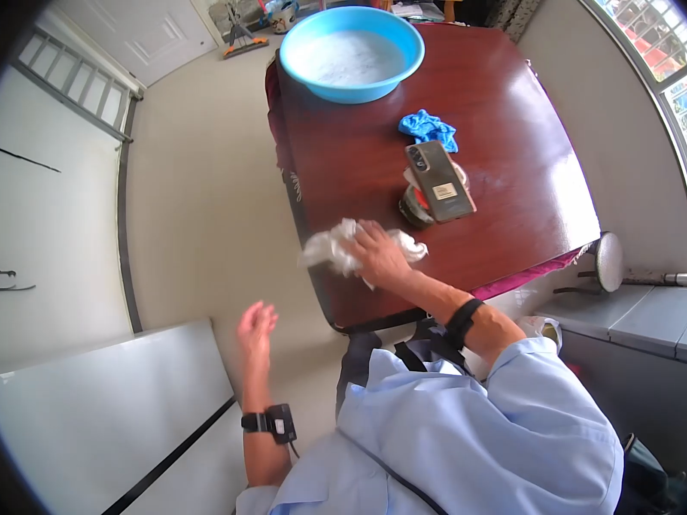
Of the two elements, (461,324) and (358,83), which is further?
(358,83)

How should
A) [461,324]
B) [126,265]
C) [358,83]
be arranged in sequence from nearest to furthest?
1. [461,324]
2. [358,83]
3. [126,265]

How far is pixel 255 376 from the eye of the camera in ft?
1.37

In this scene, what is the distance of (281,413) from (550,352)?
0.41 meters

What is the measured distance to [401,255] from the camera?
1.700ft

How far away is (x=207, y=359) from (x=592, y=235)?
66.66 inches

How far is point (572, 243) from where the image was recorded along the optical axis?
546 mm

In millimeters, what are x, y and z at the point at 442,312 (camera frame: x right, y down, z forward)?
(164, 93, 410)

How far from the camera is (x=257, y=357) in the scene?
16.78 inches

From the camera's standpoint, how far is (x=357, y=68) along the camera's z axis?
54.9cm

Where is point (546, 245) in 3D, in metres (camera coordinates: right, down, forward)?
(0.533, -0.032, 0.541)

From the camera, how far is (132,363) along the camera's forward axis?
79.1cm

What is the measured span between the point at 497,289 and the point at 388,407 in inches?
17.02

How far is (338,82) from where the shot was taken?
54.4cm

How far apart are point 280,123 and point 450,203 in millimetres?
487

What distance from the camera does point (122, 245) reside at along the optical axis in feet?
4.38

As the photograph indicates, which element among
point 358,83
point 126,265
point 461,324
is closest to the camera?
point 461,324

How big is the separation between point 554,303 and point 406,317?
1117 mm

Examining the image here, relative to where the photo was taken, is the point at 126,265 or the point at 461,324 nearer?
the point at 461,324

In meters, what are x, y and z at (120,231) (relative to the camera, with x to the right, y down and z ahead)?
(-1.568, -0.177, 1.343)

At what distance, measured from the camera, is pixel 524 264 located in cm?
54.9

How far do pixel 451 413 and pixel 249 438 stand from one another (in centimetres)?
33.8
